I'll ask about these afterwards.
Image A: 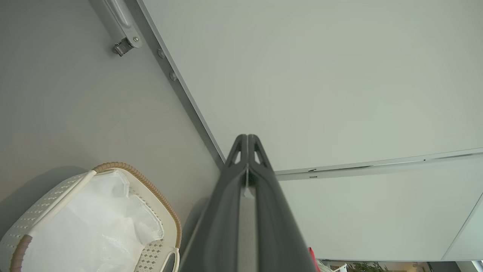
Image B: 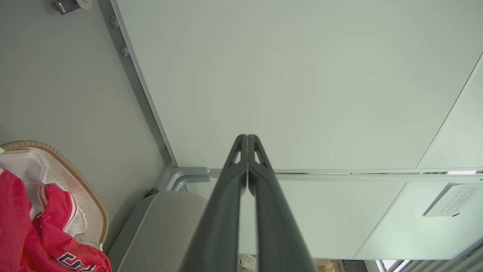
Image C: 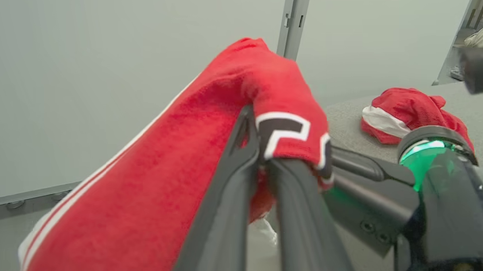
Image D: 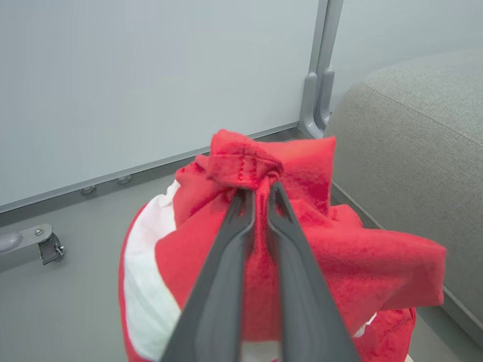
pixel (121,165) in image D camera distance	68.9 cm
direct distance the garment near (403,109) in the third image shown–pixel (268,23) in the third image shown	44.4 cm
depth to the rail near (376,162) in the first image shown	75.4 cm
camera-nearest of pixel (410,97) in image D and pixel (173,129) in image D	pixel (410,97) in image D
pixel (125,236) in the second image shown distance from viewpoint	64.0 cm
